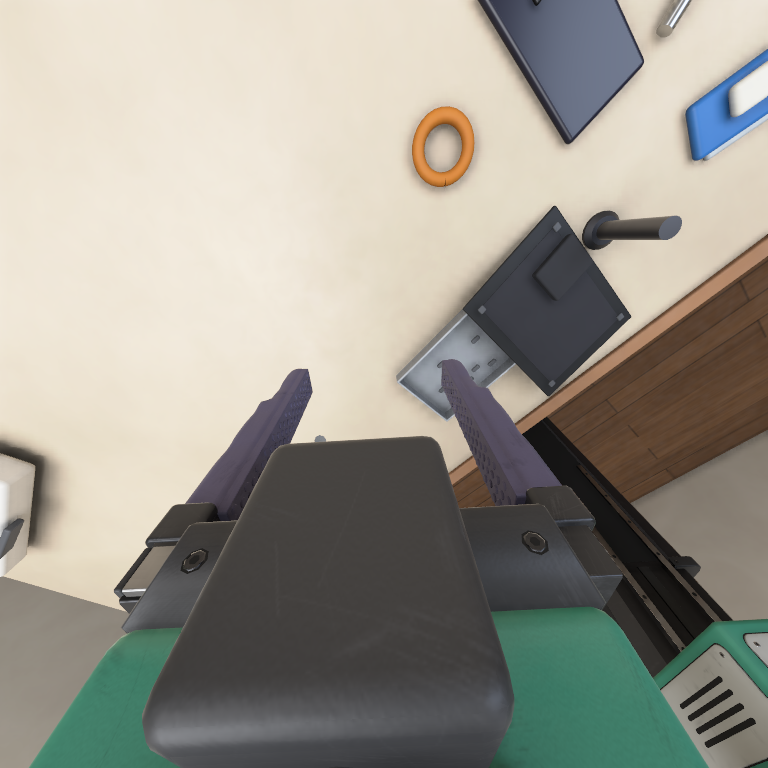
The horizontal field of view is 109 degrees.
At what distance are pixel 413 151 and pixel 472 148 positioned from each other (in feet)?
0.183

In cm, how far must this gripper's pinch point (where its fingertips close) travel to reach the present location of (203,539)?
12.2

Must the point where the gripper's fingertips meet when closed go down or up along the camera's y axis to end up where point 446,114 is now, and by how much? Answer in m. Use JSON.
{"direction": "up", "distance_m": 0.238}

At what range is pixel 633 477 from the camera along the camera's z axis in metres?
1.598

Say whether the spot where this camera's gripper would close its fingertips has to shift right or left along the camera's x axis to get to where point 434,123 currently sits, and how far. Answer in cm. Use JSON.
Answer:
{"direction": "right", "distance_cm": 5.1}

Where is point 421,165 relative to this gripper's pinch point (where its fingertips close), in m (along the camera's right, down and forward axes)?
(0.041, -0.206, 0.093)

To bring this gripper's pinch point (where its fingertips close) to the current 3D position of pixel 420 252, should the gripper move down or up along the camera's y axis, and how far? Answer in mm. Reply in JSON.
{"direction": "up", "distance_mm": 144}

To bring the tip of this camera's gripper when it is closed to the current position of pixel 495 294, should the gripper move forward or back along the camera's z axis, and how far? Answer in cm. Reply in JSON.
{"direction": "forward", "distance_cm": 13.9}

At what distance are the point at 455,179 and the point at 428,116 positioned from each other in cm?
5.5

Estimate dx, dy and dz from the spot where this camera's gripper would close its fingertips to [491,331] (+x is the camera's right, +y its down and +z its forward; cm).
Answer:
(13.4, -5.8, 15.6)

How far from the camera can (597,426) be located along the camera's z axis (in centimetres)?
141.4

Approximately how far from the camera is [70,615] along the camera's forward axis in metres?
1.242

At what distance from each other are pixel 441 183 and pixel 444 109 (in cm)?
5.4

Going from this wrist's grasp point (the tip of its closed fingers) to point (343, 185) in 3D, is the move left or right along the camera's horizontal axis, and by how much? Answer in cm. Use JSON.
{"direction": "left", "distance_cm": 3.6}

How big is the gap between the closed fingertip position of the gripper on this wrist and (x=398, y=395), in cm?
22.8

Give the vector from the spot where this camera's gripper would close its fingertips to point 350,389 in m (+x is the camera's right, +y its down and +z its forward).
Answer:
(-0.043, 0.013, 0.219)

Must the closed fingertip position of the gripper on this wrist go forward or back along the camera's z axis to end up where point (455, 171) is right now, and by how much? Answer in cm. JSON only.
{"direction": "forward", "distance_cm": 9.5}

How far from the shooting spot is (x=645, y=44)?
235 mm

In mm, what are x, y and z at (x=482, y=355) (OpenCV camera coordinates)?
(133, -38, 365)

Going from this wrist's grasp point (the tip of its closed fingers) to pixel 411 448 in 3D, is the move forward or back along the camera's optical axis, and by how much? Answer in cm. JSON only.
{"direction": "back", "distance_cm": 12.1}
